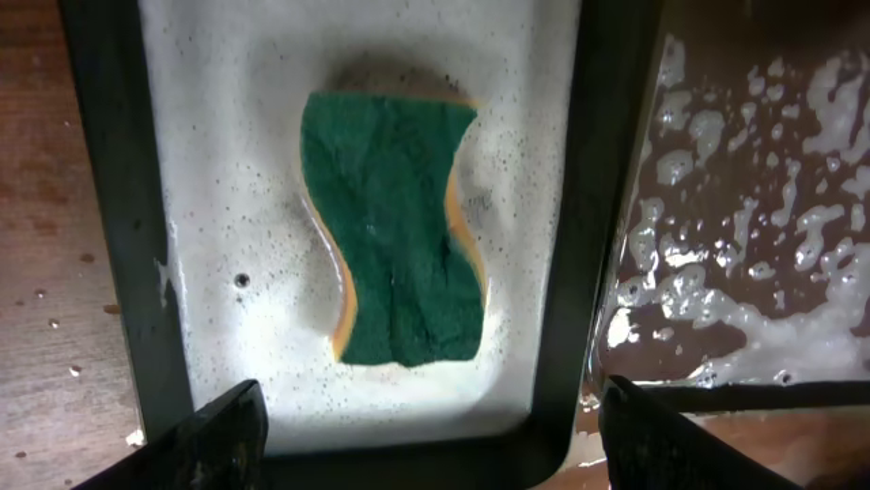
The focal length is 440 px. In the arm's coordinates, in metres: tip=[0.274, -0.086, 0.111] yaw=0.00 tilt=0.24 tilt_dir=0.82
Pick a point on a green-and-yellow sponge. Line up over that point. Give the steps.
Green-and-yellow sponge: at (396, 232)
Going straight down, the gripper lands at: (401, 266)
Offset right in the image ≈ -0.002 m
Offset up in the image ≈ 0.015 m
Image right, in the arm's axes = (cos(yaw), sin(yaw)) = (cos(0.00), sin(0.00)) = (1.000, 0.000)
Image up, in the arm's axes = (-sin(yaw), cos(yaw)) = (0.000, 1.000)
Move = offset right * image right + offset up * image up = -0.002 * (1.000, 0.000) + 0.015 * (0.000, 1.000) = (-0.002, 0.015) m
Target = tip + move = (0.274, -0.086) + (-0.002, 0.015) = (0.272, -0.071) m
Length of the move = sqrt((-0.002)^2 + 0.015^2) = 0.015 m
Already lined up (within 0.02 m)? 0.015 < 0.02, so yes
